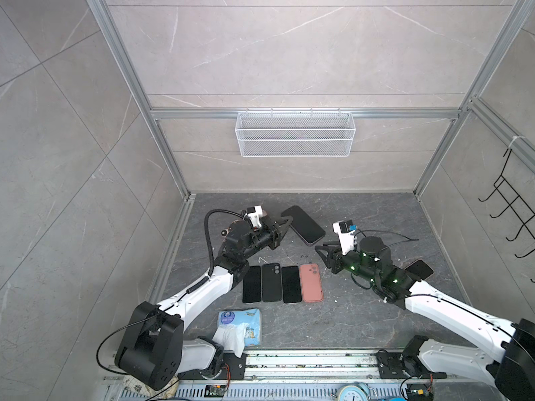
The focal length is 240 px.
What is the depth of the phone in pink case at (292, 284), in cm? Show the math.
Endpoints: (292, 266), (292, 303)
Actual span ≈ 14.0 cm
Span in the image = 303 - 266 = 37 px
Distance = focal length × actual span / span in the image = 240 × 14.0 / 37 = 90.8 cm
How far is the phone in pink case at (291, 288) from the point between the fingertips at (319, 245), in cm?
24.1
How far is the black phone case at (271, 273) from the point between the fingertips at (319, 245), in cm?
28.3
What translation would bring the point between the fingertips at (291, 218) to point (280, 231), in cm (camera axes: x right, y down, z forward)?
-3.2, 3.5, -6.1
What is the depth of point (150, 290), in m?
0.957
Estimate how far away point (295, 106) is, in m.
0.928
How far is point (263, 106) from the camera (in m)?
0.930
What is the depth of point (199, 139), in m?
1.041
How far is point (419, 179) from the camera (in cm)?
122.7
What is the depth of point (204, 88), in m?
0.879
